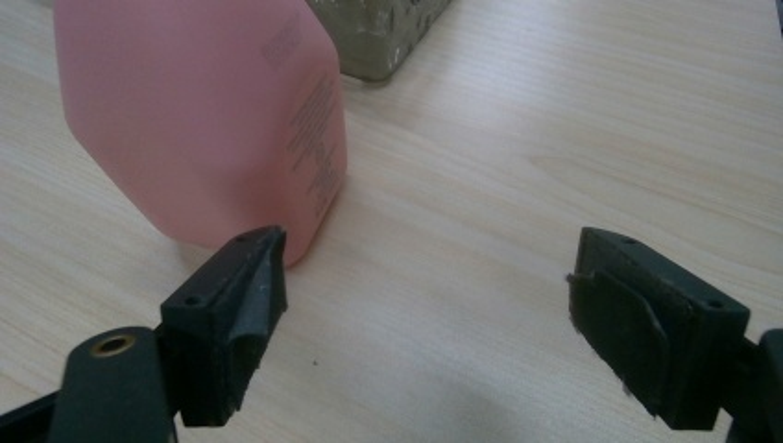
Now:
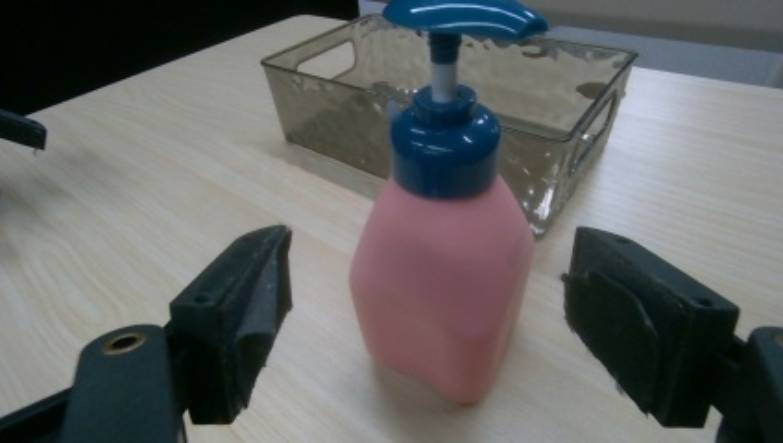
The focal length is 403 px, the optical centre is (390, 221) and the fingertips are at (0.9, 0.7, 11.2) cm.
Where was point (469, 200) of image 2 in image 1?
out of view
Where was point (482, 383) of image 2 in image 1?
[297, 242]
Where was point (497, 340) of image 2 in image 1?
[289, 181]
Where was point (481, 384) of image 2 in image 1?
[295, 244]
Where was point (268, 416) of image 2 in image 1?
[23, 323]
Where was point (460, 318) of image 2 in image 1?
[219, 147]
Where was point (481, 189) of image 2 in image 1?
out of view
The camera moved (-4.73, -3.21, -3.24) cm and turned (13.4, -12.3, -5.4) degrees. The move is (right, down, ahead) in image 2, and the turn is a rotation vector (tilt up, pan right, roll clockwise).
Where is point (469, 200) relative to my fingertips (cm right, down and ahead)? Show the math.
In image 1: out of view, so can't triangulate
Depth ≈ 13.1 cm
Right of the camera = (x - centre x) · depth / focal length = (469 - 390) · 13.1 / 403 = 2.6 cm
Down from the camera = (y - centre y) · depth / focal length = (200 - 221) · 13.1 / 403 = -0.7 cm
From the fingertips = (right, down, depth) - fingertips = (2.6, -0.7, 13.1) - (0.9, 0.7, 11.2) = (1.7, -1.4, 1.9) cm
Is that point where the fingertips would close? no
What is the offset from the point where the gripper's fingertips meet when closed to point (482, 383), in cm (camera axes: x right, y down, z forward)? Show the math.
In image 1: (297, 242)
Lens distortion: small
Without the rotation = (297, 242) rotated by (-13.4, 12.3, 5.4) degrees = (377, 333)
Parallax in x = 377 - 482 = -105 px
Pixels from centre = 377 - 390 = -13 px
Depth = (focal length · move right - pixels from centre · move ahead) / parallax = (403 · (-4.73) - (-13) · (-3.24)) / (-105) = (-1906.19 - 42.12) / (-105) = -1948.31 / (-105) = 18.6 cm
Right of the camera = (x - centre x) · depth / focal length = (482 - 390) · 18.6 / 403 = 4.2 cm
Down from the camera = (y - centre y) · depth / focal length = (383 - 221) · 18.6 / 403 = 7.5 cm
From the fingertips = (right, down, depth) - fingertips = (4.2, 7.5, 18.6) - (0.9, 0.7, 11.2) = (3.3, 6.8, 7.4) cm
Is that point where the fingertips would close? no
